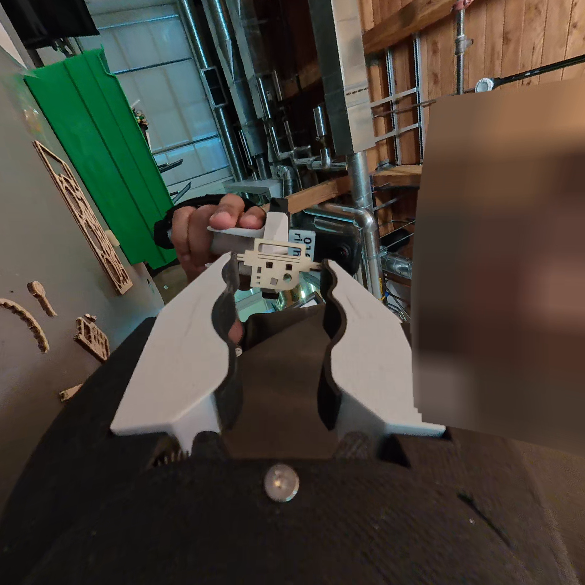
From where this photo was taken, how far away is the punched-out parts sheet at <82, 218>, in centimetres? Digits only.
29.9
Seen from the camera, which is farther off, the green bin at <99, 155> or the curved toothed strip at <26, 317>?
green bin
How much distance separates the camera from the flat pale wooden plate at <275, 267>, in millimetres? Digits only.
140
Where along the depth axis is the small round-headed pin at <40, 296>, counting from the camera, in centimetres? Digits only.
15.3
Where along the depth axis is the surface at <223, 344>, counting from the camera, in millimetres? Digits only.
83
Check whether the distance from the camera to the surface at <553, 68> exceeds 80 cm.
yes
